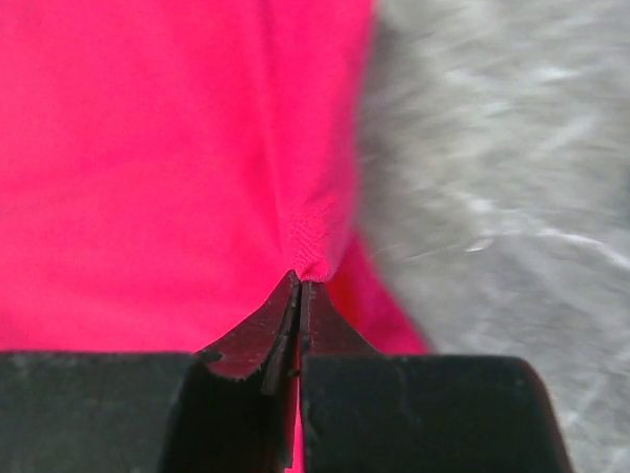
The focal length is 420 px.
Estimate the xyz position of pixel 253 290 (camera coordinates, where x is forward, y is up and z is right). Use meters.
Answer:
(0.234, -0.030, -0.034)

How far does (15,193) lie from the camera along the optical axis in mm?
251

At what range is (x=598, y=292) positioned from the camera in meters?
0.20

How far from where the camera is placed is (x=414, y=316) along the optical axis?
0.733ft

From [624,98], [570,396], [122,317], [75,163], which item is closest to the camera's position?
[624,98]

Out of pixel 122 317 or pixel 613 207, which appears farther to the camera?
pixel 122 317

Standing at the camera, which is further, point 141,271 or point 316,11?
point 141,271

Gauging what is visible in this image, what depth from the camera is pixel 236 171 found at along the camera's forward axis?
0.22 metres

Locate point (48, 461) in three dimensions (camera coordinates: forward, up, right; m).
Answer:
(0.029, -0.016, -0.019)

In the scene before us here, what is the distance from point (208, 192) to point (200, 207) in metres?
0.01

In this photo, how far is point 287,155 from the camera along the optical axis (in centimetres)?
20.0

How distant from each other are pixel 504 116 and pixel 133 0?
0.632ft

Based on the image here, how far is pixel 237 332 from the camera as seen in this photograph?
0.09 metres

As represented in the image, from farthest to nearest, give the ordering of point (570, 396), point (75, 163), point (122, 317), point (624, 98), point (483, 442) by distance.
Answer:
point (122, 317), point (75, 163), point (570, 396), point (624, 98), point (483, 442)

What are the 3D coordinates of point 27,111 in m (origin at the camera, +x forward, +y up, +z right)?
(0.236, 0.072, -0.166)

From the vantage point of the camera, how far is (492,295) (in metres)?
0.21

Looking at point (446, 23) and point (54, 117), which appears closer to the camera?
point (446, 23)

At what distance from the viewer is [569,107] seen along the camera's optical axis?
182 mm

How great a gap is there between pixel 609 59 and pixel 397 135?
95 mm

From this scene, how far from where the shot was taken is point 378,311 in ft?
0.73

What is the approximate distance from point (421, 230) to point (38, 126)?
22.4cm

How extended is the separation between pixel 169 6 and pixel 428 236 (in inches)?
6.87

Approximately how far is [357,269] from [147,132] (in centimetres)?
13.5
